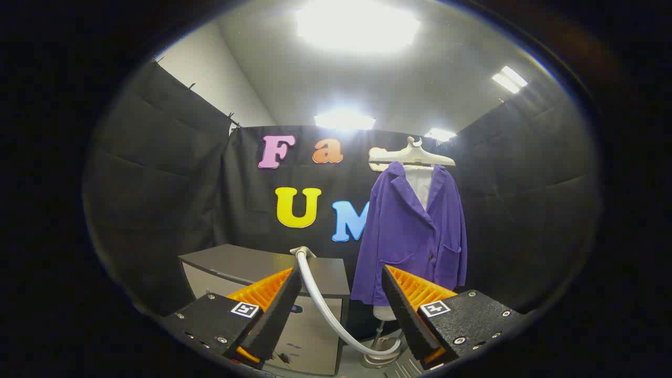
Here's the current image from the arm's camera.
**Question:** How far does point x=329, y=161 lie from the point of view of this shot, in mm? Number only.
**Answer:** 1244

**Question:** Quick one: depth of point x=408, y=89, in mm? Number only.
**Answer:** 1918

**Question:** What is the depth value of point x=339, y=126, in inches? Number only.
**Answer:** 53.3

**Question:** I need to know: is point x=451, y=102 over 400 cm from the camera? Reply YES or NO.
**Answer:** NO.

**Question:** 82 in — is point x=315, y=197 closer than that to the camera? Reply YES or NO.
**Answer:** YES.

